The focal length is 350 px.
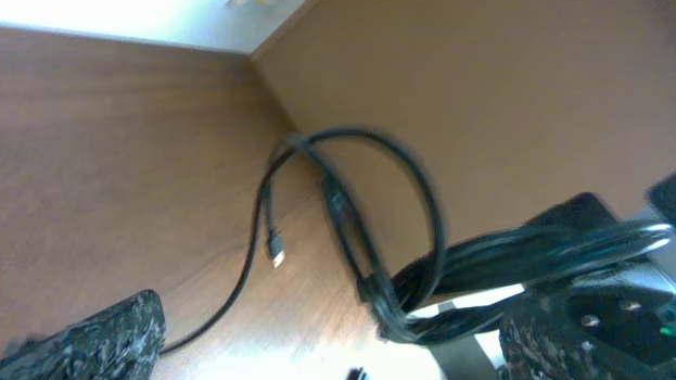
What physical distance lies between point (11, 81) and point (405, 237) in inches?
32.49

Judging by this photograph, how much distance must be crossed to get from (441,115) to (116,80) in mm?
666

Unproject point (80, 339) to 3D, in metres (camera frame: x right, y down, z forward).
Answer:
(-0.048, 0.028, 0.066)

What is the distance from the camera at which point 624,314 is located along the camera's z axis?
19.7 centimetres

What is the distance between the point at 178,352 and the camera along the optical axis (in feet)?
1.433

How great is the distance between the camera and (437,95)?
2.738 ft

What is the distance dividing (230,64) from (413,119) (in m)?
0.469

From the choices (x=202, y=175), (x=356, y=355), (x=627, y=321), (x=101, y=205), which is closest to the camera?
(x=627, y=321)

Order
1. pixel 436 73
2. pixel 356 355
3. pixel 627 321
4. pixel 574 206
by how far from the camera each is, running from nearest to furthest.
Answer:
pixel 627 321, pixel 574 206, pixel 356 355, pixel 436 73

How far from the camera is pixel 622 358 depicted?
6.4 centimetres

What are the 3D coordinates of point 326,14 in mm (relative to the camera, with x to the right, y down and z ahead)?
(-30, -442, 882)

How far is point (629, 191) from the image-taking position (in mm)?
745

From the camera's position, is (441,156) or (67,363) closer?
(67,363)

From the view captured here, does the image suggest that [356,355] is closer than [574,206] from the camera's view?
No

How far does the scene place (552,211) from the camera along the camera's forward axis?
23.9cm

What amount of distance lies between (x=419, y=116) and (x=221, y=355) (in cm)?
66.2

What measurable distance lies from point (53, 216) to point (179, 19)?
0.433m

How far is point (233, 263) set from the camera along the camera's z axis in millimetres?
575

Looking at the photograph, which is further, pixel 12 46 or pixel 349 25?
pixel 349 25

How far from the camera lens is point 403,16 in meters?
0.820

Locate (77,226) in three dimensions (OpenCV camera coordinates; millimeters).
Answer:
(-306, 43, 412)

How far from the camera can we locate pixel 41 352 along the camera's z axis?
0.061 metres

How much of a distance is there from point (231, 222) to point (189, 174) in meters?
0.107
